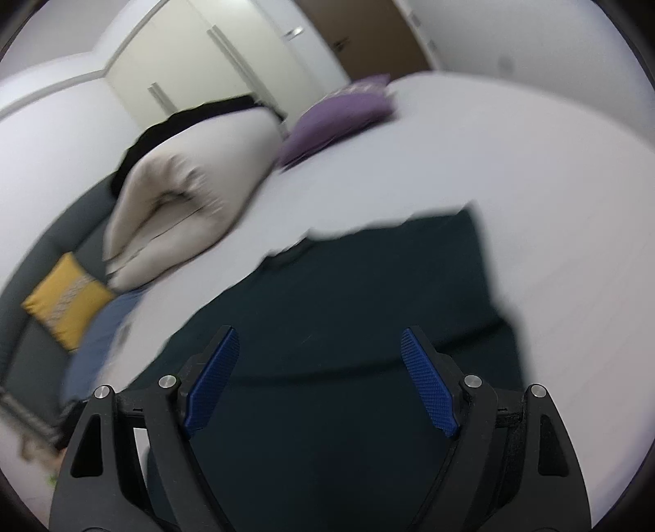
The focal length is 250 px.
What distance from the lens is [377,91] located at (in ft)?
2.345

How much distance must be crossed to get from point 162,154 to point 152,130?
0.281m

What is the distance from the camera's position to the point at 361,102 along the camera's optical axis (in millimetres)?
654

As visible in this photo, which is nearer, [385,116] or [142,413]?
[142,413]

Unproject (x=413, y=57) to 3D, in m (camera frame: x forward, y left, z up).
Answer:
(1.973, -1.027, 2.340)

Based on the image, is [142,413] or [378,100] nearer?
[142,413]

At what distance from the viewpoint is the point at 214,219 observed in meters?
0.638

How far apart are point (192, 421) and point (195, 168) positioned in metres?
0.651

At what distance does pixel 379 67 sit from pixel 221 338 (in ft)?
10.102

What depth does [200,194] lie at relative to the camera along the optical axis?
1.968ft

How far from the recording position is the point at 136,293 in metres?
0.845

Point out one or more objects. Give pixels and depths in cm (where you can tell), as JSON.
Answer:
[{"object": "rolled beige duvet", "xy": [188, 192]}, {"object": "dark green sweater", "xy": [369, 311]}, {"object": "yellow cushion", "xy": [65, 300]}, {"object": "purple pillow", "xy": [339, 114], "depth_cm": 67.7}, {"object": "white bed", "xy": [553, 171]}]

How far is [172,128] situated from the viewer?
0.715 metres

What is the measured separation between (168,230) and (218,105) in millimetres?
627

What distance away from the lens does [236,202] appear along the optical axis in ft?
2.092

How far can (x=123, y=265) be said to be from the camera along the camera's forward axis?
2.626 feet

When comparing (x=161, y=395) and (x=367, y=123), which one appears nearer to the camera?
(x=161, y=395)

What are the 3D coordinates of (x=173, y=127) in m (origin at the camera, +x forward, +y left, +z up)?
(0.719, 0.556, 0.518)
